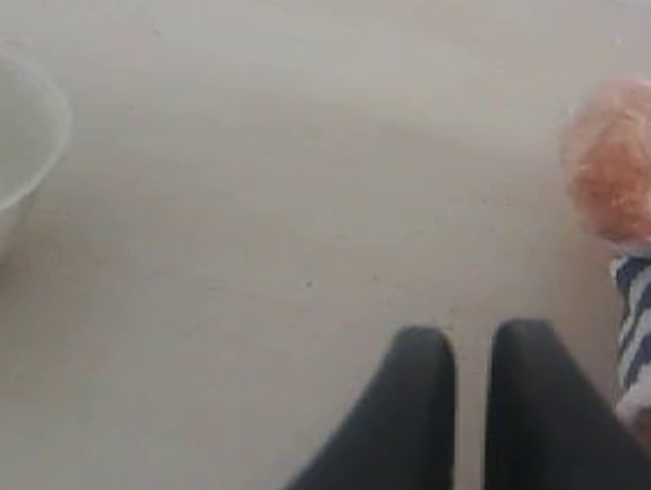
In the actual world, the spot at pixel column 497, row 211 is how far from the spot at pixel column 386, row 5?
Roughly 197 mm
Tell me the distance from the camera to the spot at pixel column 278, row 146.
Roughly 498 mm
How much distance separates the camera from the spot at pixel column 430, row 209?
Roughly 471 mm
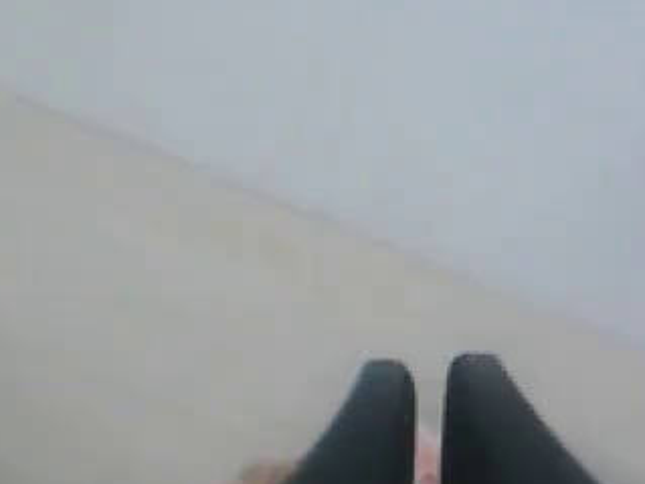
In the actual world, the spot at pixel column 191, row 260 is how far from the spot at pixel column 61, row 211?
Roughly 80 mm
Tell me the distance from the camera to the spot at pixel column 156, row 223.
Roughly 624 mm
How much distance separates the camera from the spot at pixel column 284, row 211?
Roughly 697 mm
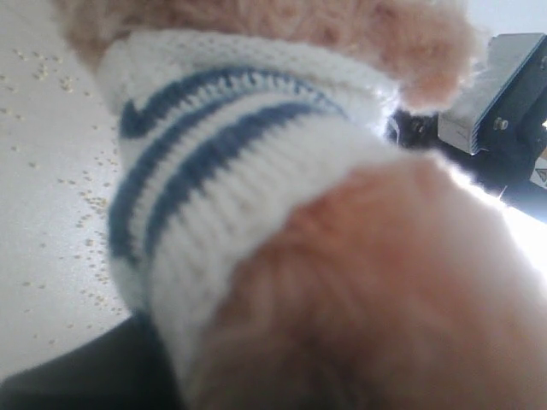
In the actual world, the stray grains at column 101, row 202 are how far from the spot at pixel column 29, row 55?
Roughly 72 mm
Tell me the distance from the camera to the stray grains at column 101, row 202.
Roughly 205 mm
How much distance separates the camera from the spot at pixel column 49, row 55?
Roughly 172 mm
